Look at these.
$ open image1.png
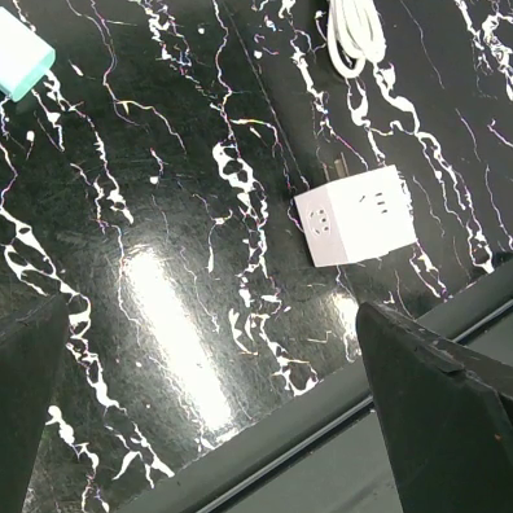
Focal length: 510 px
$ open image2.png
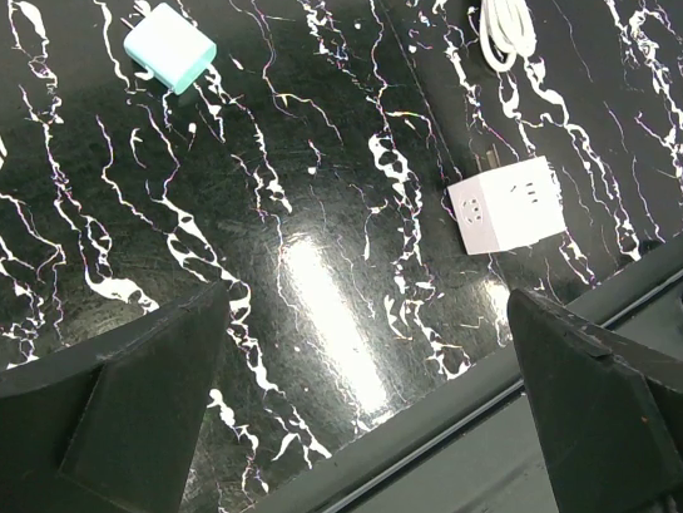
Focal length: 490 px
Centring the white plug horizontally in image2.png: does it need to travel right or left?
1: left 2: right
1: left
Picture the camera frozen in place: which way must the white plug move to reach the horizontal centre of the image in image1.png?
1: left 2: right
1: left
